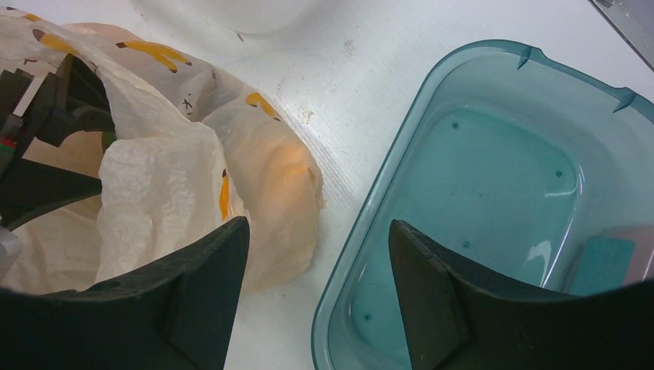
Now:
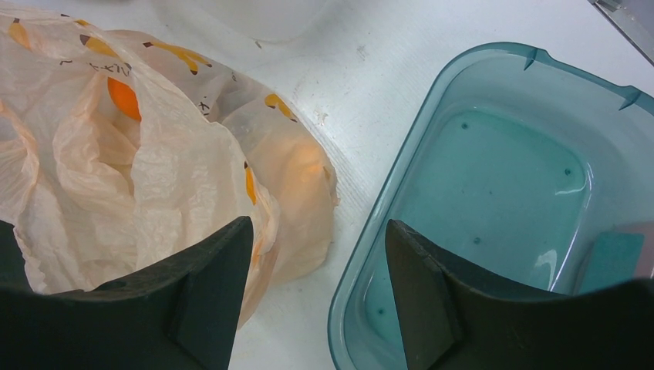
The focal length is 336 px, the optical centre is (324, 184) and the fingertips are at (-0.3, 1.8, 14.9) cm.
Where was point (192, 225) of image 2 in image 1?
[163, 236]
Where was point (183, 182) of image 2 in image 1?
[157, 187]
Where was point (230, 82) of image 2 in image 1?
[210, 81]
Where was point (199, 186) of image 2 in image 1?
[175, 193]
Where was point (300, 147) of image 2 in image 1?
[283, 147]
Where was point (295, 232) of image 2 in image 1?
[277, 237]
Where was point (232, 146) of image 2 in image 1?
[215, 149]
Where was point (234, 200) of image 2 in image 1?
[212, 210]
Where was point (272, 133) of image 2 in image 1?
[254, 133]
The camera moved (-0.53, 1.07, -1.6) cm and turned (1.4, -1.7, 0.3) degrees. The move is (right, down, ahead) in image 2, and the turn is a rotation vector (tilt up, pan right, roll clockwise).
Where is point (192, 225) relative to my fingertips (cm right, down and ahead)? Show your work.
In image 1: (163, 236)
Lens distortion: small
Without the rotation = (163, 236) rotated by (-1.4, 1.7, -0.3) degrees = (175, 244)
Parallax in y = 244 - 225 = 19 px
Pixels from centre = 244 - 184 = 60 px
Depth = (focal length * move down - pixels from centre * move ahead) / parallax = (336 * 1.07 - 60 * (-1.6)) / 19 = (359.52 - (-96)) / 19 = 455.52 / 19 = 24.0 cm
Right of the camera = (x - centre x) * depth / focal length = (192 - 324) * 24.0 / 336 = -9.4 cm
Down from the camera = (y - centre y) * depth / focal length = (225 - 184) * 24.0 / 336 = 2.9 cm
From the fingertips = (right, down, depth) - fingertips = (-9.4, 2.9, 24.0) - (-0.3, 1.8, 14.9) = (-9.1, 1.1, 9.1) cm
Between the fingers? no
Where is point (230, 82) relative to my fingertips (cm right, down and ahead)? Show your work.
In image 1: (210, 81)
Lens distortion: small
Without the rotation = (210, 81) rotated by (-1.4, 1.7, -0.3) degrees = (221, 91)
Parallax in x = 221 - 230 = -9 px, too small to triangulate
Depth ~ 34.8 cm
Right of the camera = (x - centre x) * depth / focal length = (230 - 324) * 34.8 / 336 = -9.7 cm
Down from the camera = (y - centre y) * depth / focal length = (82 - 184) * 34.8 / 336 = -10.6 cm
From the fingertips = (right, down, depth) - fingertips = (-9.7, -10.6, 34.8) - (-0.3, 1.8, 14.9) = (-9.4, -12.4, 19.9) cm
Between the fingers? no
